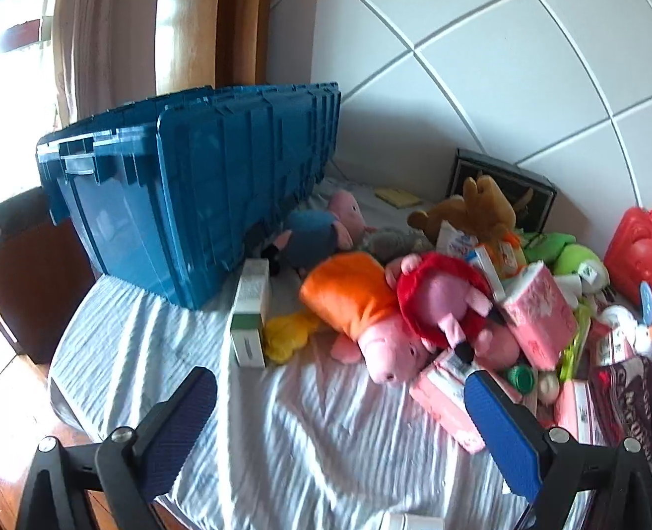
Estimate the camera's range to the white-green box at 249,314. Report lengths in millimetres.
Answer: roughly 355 millimetres
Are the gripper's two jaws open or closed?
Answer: The gripper's jaws are open.
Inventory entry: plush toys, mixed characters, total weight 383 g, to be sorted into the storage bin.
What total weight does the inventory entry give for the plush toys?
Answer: The entry gives a total weight of 383 g.
The point at 408,529 closer than the red-clad pig plush at 443,295?
Answer: yes
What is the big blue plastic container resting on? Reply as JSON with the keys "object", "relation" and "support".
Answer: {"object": "blue plastic container", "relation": "on", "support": "bed"}
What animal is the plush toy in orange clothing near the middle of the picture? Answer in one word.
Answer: Pig
